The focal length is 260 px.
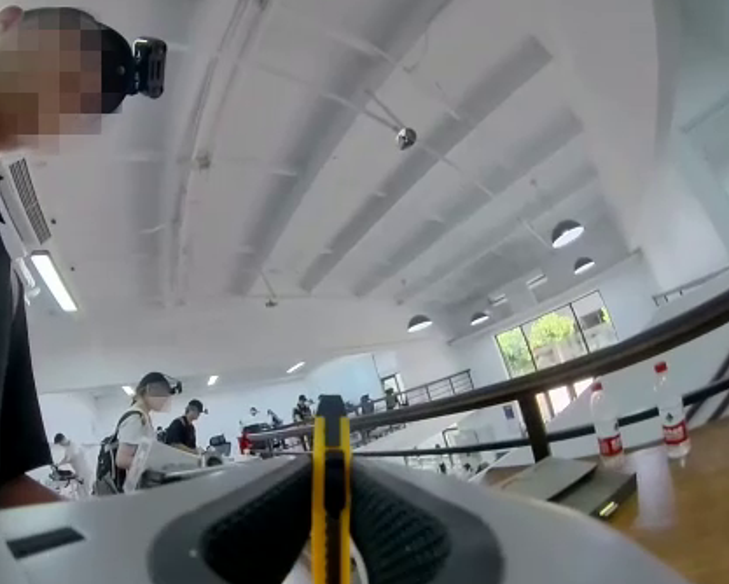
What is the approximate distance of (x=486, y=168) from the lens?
147.93 inches

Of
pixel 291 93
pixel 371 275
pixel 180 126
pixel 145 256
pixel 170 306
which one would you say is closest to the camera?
pixel 180 126

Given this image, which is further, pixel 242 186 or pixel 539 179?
pixel 539 179

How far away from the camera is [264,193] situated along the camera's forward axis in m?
2.981

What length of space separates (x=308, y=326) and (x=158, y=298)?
277.4 centimetres

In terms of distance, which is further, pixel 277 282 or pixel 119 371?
pixel 277 282

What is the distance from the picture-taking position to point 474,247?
5.597 metres

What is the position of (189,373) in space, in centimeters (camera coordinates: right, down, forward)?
(-279.3, 124.0, 352.7)

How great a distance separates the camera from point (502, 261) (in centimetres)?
620.7

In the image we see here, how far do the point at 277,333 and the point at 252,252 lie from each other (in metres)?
1.651

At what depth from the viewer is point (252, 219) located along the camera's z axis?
323.0 centimetres

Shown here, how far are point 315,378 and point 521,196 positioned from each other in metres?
5.412

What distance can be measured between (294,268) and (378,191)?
2026mm

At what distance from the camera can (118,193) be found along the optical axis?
1870 mm

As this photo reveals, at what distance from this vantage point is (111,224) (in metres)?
2.069

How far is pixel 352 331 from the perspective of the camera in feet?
18.591

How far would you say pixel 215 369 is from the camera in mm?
3790

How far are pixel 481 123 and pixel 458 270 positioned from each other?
3550mm

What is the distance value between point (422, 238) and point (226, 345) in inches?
160.04

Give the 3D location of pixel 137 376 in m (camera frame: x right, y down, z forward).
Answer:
(-3.443, 1.187, 3.007)

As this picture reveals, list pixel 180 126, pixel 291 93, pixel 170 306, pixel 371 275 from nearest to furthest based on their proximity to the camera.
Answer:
pixel 180 126
pixel 291 93
pixel 170 306
pixel 371 275

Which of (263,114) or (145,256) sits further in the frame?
(145,256)

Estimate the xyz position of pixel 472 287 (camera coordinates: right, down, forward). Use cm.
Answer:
(291.8, -16.2, 693.1)
